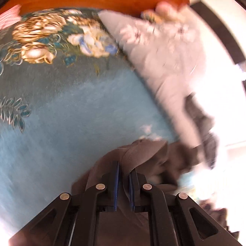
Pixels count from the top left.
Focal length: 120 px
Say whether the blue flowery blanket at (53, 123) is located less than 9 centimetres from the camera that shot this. No.
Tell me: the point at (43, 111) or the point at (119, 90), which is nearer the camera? point at (43, 111)
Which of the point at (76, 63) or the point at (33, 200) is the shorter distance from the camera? point at (33, 200)
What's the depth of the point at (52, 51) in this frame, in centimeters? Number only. 25.6
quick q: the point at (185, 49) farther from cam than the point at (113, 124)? Yes.
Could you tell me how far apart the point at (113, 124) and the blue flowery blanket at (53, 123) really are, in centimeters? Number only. 14.7
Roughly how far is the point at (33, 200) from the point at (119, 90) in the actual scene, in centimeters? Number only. 36.9
